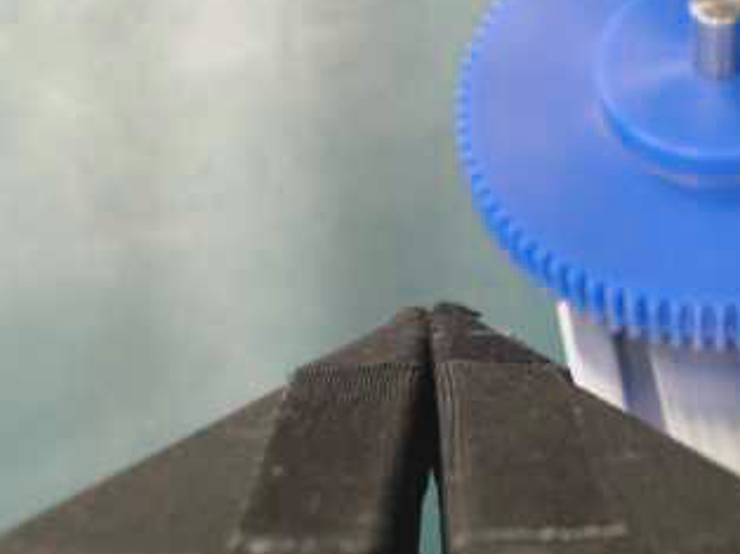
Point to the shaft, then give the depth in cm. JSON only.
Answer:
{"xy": [717, 24], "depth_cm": 31.7}

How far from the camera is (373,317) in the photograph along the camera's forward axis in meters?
0.386

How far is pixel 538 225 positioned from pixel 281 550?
239 mm

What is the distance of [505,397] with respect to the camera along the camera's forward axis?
120mm

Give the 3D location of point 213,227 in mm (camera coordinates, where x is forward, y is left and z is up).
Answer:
(412, 42, 13)

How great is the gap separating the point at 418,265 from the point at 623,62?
0.084 metres

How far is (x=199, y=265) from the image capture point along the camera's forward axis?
0.406 m

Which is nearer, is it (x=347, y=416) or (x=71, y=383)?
(x=347, y=416)

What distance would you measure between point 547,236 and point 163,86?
0.160m

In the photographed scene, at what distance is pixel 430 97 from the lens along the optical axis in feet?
1.382

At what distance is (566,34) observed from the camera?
354mm

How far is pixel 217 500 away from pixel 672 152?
0.236 m

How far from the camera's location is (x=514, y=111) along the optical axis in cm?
34.5

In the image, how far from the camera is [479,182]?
33.8 centimetres

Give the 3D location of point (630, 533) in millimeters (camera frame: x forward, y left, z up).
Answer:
(93, -16, -16)

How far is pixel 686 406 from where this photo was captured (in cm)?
34.0

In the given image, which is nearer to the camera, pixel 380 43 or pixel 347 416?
pixel 347 416

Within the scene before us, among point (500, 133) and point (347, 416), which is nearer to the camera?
point (347, 416)
